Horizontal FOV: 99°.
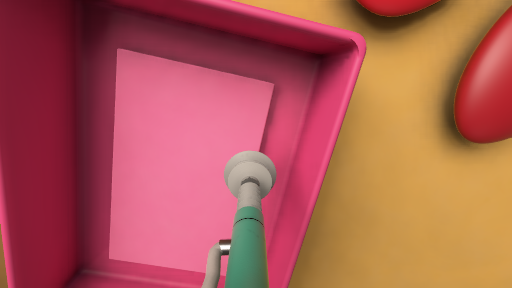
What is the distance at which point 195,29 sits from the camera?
0.222 metres

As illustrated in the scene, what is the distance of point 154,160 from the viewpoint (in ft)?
0.819

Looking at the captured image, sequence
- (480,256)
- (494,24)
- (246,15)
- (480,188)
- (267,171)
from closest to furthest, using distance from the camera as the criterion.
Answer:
(246,15)
(267,171)
(494,24)
(480,188)
(480,256)

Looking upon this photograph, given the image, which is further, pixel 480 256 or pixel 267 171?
pixel 480 256

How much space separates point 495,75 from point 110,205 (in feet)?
1.439

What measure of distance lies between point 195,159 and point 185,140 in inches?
0.95

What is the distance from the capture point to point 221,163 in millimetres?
253

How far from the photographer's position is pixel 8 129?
6.79 inches

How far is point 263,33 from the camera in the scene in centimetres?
19.0

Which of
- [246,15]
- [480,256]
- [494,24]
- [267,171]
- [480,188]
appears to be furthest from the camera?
[480,256]

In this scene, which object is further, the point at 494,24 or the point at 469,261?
the point at 469,261

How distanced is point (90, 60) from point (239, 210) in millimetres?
228

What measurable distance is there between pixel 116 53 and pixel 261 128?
6.62 inches

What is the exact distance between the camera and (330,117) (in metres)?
0.179

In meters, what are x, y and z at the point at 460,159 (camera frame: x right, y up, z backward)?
(0.258, -0.020, -0.279)

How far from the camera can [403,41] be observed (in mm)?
238

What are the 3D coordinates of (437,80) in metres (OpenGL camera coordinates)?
(0.205, 0.072, -0.250)

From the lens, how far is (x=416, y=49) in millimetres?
240

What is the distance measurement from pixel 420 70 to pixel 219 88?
0.223 metres

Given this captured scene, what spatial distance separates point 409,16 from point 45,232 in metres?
0.441

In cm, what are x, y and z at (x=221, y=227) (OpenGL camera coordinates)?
(-4.3, -10.5, -27.7)

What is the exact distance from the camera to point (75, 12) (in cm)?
21.2

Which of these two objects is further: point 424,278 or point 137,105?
point 424,278
